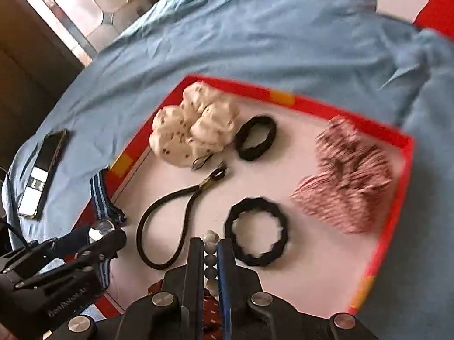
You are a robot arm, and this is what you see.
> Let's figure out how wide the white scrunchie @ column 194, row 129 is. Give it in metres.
0.091m
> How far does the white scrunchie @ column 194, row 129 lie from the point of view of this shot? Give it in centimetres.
25.8cm
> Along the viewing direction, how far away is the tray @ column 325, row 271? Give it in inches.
7.0in
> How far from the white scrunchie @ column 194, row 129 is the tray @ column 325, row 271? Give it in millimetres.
174mm
